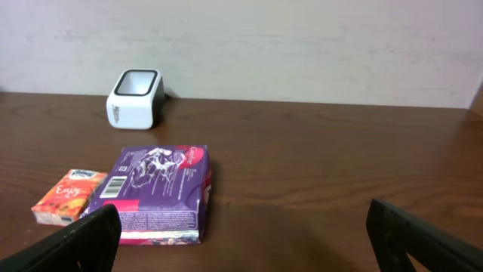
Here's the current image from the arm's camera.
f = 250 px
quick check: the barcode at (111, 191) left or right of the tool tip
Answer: Left
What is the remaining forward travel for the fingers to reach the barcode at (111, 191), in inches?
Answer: 5.4 in
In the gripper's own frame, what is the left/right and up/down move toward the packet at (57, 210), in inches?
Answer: Left: 7.9 in; down: 4.6 in
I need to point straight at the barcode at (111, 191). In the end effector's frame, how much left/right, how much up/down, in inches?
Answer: Left: 5.4 in; down: 3.6 in
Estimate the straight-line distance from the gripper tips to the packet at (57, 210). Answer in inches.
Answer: 10.6 in
